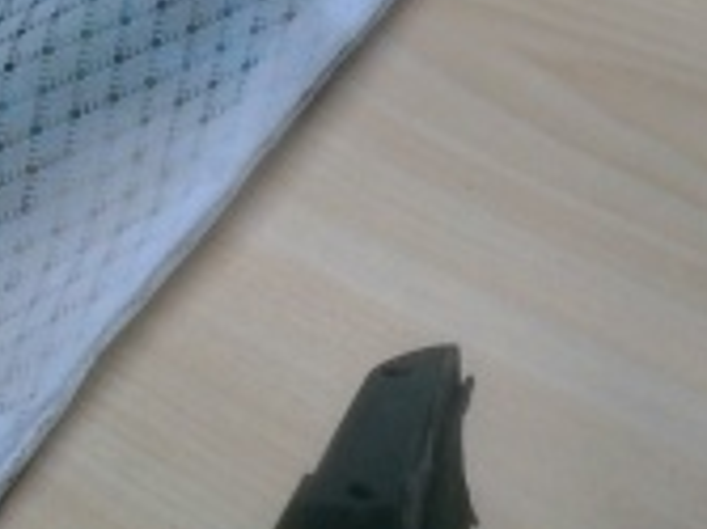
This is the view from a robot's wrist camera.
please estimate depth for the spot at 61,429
7.4 inches

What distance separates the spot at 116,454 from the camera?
7.1 inches

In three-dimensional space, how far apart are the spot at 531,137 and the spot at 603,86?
0.7 inches

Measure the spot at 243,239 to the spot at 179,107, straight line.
1.4 inches

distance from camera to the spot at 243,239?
7.7 inches

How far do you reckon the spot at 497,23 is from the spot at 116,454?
4.6 inches

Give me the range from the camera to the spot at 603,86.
7.3 inches

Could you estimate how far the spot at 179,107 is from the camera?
8.4 inches

